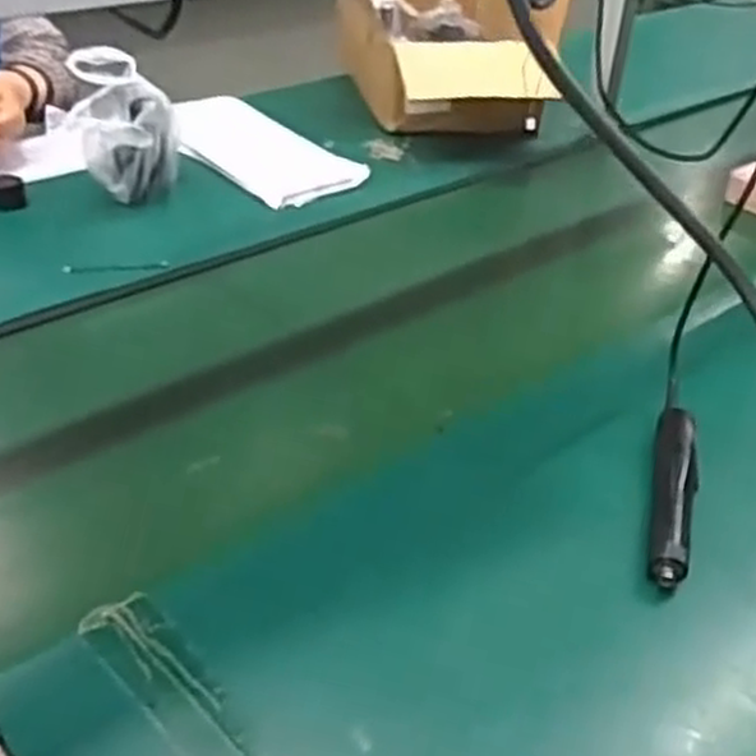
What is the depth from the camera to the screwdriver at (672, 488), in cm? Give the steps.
Opposite edges: (677, 405), (667, 594)
Physical size across the line of sight ≈ 16.5 cm
Size in pixels = √((677 - 667)² + (594 - 405)²) = 189 px
Focal length ≈ 950 px
Distance = focal length × physical size / size in pixels = 950 × 16.5 / 189 = 82.9 cm
